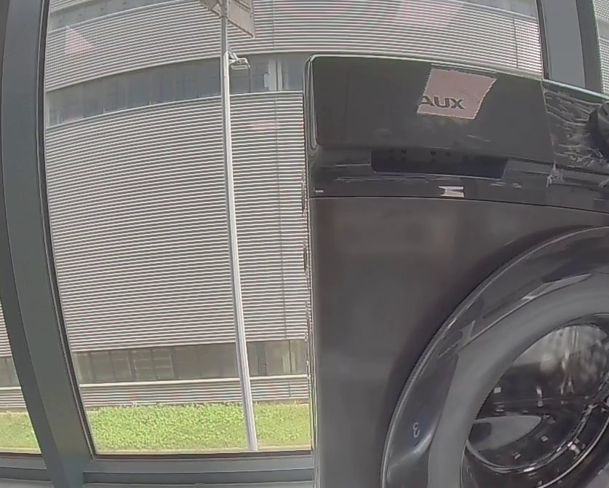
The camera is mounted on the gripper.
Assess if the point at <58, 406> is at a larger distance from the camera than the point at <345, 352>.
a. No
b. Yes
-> b
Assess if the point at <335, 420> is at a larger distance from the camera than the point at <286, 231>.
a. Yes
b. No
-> b
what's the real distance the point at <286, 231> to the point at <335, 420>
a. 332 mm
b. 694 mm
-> b
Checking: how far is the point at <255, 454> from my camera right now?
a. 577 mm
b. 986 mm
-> b
